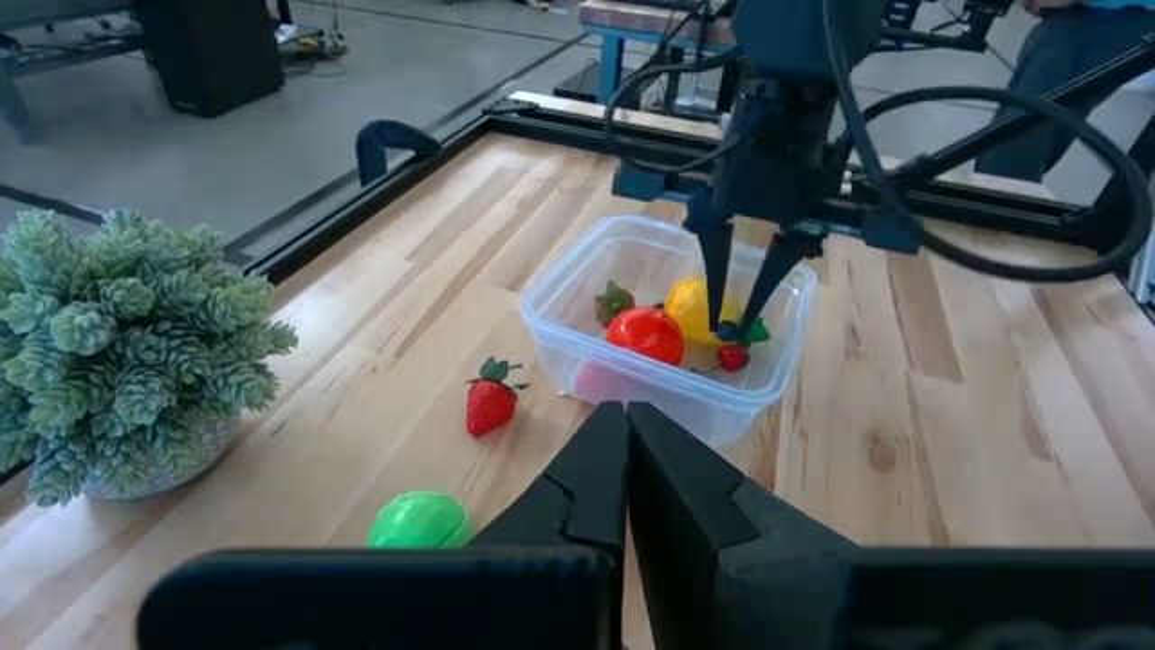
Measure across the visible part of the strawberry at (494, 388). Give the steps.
Physical size: about 5.5 cm
Endpoints: (474, 435), (508, 359)
Size in pixels = sqrt((508 - 474)^2 + (435 - 359)^2) = 83 px
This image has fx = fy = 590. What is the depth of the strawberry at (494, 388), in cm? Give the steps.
Depth = focal length * physical size / size in pixels = 590 * 5.5 / 83 = 39.1 cm
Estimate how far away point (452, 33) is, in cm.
476.1
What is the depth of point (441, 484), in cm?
33.9
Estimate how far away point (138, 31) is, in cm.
333.0
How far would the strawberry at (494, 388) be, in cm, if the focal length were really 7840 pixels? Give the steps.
Depth = focal length * physical size / size in pixels = 7840 * 5.5 / 83 = 519.5 cm
